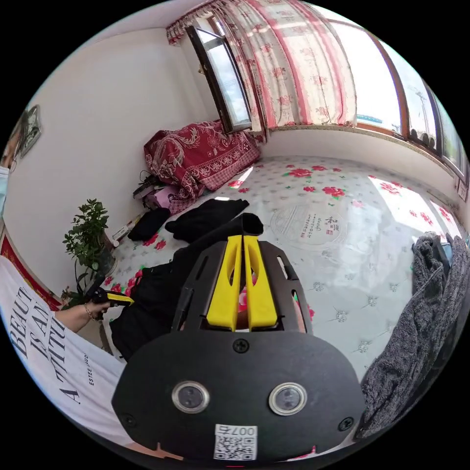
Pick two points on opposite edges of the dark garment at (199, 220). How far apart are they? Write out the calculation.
Real size: about 41.7 cm
Edge pixels: (173, 236), (237, 199)
Apparent size = sqrt((237 - 173)^2 + (236 - 199)^2) = 74 px
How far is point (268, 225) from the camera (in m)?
0.612
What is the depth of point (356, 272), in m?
0.337
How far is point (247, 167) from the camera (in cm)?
128.4
